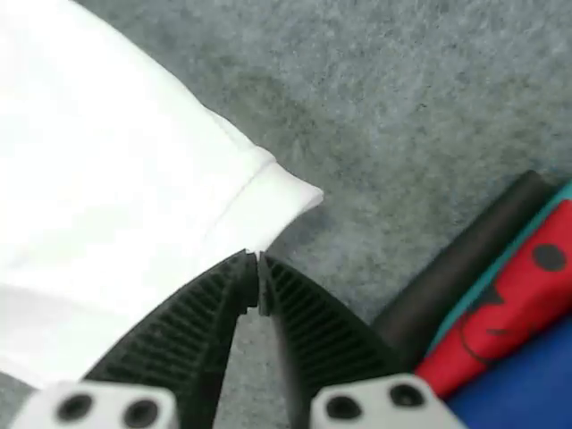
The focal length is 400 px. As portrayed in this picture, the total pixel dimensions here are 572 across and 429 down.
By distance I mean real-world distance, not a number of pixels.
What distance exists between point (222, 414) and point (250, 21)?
8.09 inches

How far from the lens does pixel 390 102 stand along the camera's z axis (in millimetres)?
162

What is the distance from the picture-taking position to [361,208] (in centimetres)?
18.1

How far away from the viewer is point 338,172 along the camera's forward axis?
17.4cm

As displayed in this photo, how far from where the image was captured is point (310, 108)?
16.3 centimetres

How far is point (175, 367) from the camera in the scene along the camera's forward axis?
0.085 metres

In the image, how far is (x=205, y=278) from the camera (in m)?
0.113

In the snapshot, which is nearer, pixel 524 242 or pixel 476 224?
pixel 524 242

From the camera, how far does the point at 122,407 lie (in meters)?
0.071

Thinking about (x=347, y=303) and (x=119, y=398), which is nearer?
(x=119, y=398)

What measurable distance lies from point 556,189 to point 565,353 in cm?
6.9

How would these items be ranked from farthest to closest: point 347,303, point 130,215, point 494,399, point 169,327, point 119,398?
1. point 347,303
2. point 130,215
3. point 494,399
4. point 169,327
5. point 119,398

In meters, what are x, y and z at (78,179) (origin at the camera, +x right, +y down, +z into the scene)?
(-0.085, -0.013, 0.171)

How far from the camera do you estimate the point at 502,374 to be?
0.485 feet

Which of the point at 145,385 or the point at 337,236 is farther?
the point at 337,236

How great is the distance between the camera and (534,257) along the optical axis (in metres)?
0.149

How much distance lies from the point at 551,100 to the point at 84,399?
18.6 centimetres

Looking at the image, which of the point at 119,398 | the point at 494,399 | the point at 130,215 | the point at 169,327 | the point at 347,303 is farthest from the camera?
the point at 347,303

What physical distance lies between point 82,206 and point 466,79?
0.544ft

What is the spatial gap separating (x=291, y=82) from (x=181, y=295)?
0.311 feet

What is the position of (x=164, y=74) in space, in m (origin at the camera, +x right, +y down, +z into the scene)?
(-0.045, -0.051, 0.155)

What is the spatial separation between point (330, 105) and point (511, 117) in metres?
0.074

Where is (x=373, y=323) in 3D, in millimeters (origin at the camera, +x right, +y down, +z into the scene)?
(46, 57, 203)
